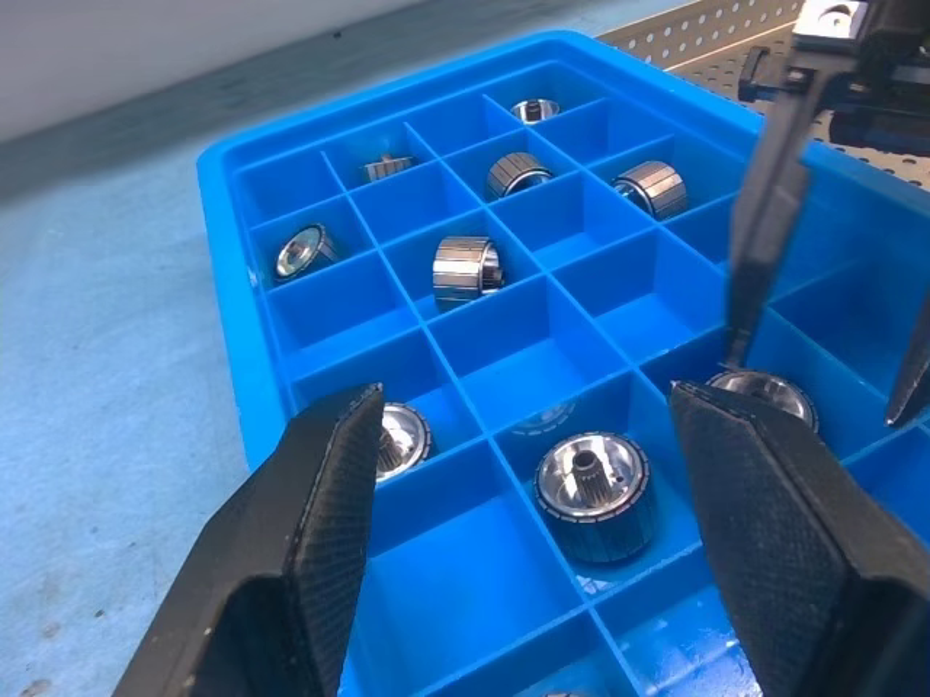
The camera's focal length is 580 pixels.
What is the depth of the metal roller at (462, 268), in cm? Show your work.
Physical size: about 2.9 cm
Endpoints: (432, 276), (498, 260)
Size in the image = sqrt((498 - 432)^2 + (276 - 260)^2) = 68 px
Distance from the camera = focal length * physical size / size in the image = 580 * 2.9 / 68 = 24.7 cm
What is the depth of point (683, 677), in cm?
14.9
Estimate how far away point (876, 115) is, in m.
0.15
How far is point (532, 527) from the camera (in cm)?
16.3
